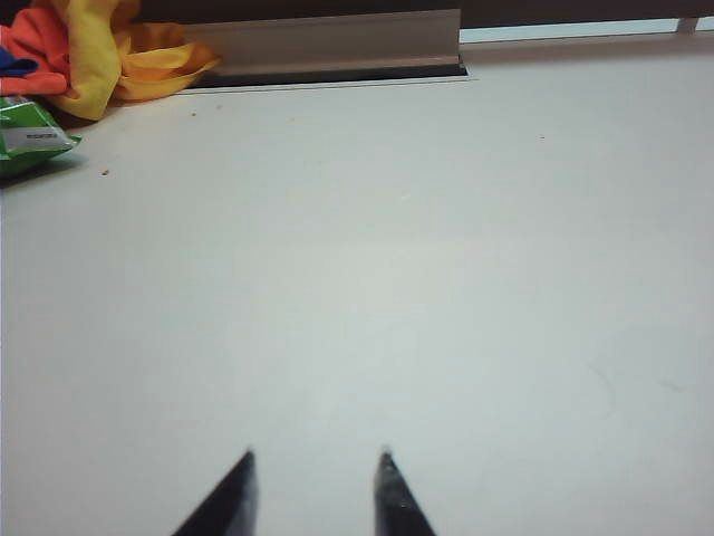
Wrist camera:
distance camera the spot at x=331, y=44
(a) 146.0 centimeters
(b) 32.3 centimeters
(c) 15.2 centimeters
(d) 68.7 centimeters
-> (d)
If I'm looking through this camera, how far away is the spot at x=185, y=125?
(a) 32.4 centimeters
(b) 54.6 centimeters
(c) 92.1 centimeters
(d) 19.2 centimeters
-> (b)
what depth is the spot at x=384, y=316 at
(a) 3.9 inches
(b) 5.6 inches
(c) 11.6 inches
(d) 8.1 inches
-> (c)
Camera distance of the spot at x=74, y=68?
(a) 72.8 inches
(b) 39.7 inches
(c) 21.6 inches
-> (c)
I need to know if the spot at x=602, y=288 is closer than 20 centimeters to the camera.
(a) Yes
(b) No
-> (b)
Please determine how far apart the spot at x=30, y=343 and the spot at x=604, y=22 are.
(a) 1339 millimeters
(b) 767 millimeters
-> (b)
